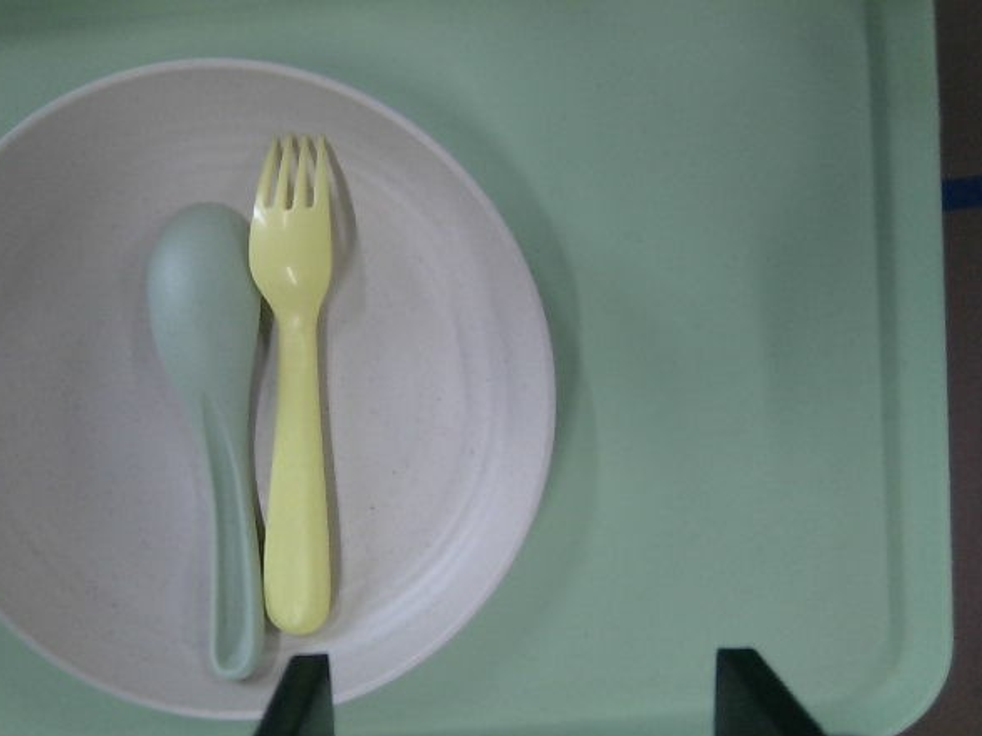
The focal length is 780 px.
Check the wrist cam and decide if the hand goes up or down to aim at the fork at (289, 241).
Up in the wrist-cam view.

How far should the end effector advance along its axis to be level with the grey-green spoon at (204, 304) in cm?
9.1 cm in the pointing direction.

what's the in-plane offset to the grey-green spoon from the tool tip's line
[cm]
That's 9.4 cm left and 8.0 cm up.

